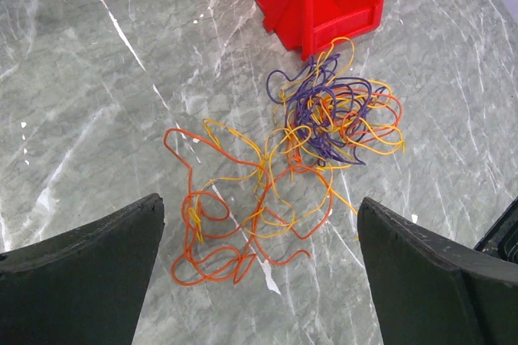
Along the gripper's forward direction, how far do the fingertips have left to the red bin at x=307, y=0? About 21.1 centimeters, forward only.
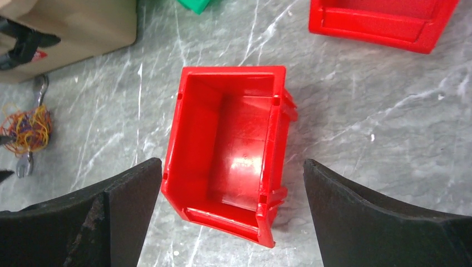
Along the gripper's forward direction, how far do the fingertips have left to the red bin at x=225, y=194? About 5.9 centimeters, forward only.
